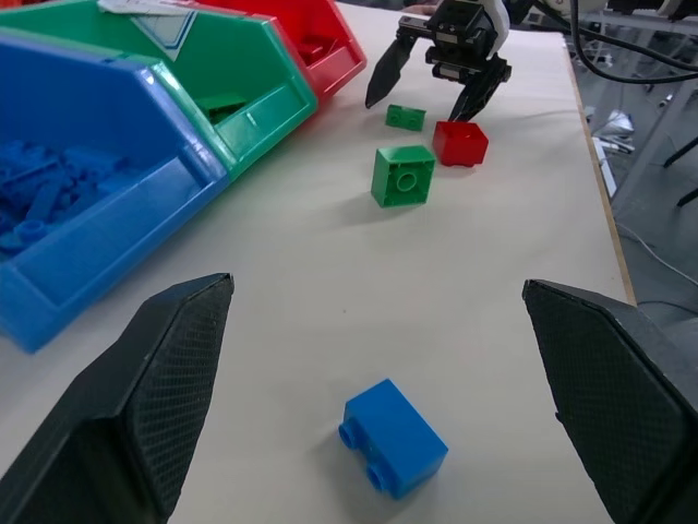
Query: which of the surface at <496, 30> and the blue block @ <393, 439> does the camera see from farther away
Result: The surface at <496, 30>.
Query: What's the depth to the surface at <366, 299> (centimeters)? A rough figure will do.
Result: 21 cm.
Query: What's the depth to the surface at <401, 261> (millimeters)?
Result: 231 mm.
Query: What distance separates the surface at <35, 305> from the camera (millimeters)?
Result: 146 mm.
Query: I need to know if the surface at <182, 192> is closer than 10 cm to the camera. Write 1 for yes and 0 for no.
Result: 0
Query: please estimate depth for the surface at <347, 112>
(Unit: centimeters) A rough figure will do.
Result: 38 cm.
